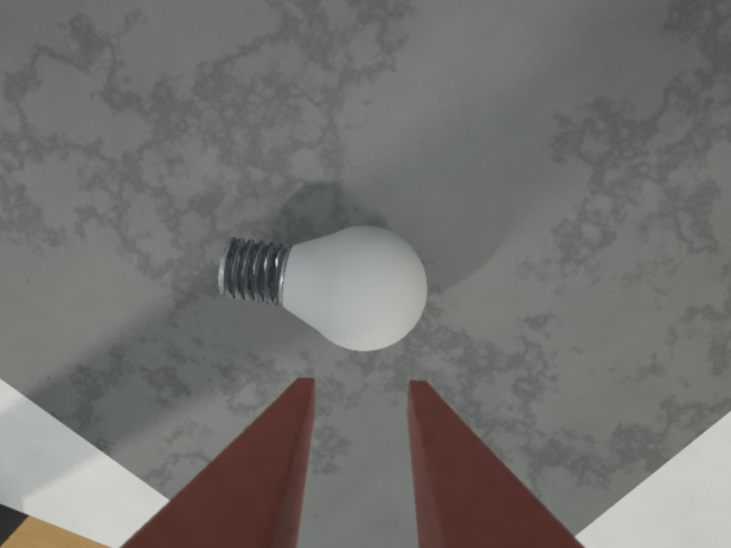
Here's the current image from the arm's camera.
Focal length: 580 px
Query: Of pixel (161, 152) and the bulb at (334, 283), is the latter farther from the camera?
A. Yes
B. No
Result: B.
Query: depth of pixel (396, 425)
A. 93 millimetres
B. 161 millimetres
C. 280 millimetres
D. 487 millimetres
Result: C.
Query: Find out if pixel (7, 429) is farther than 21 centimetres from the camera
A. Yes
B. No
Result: A.
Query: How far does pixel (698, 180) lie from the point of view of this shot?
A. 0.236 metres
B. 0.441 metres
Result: A.
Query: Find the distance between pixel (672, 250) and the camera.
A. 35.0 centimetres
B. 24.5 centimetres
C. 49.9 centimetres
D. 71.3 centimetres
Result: B.
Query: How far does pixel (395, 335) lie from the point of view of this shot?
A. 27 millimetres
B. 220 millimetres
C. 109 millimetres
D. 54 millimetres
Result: B.
